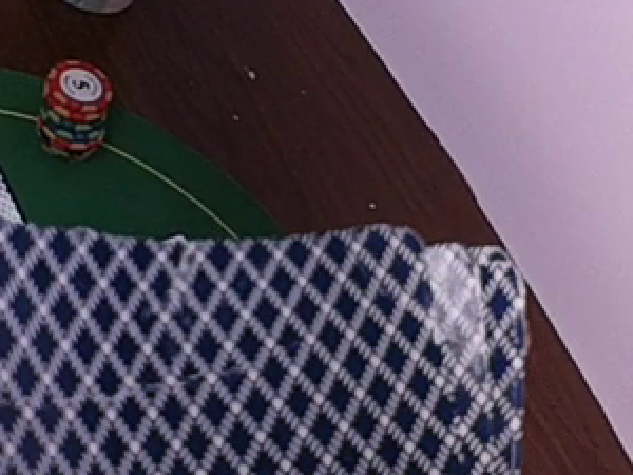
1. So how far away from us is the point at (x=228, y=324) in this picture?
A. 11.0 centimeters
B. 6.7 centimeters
B
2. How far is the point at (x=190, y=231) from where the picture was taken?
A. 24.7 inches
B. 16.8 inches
B
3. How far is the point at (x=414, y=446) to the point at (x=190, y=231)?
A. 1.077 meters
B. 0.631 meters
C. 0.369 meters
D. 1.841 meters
C
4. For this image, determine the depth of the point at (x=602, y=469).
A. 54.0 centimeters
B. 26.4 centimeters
A
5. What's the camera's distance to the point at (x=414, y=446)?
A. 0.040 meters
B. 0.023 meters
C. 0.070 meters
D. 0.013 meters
C
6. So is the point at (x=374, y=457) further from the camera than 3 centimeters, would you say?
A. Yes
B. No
A
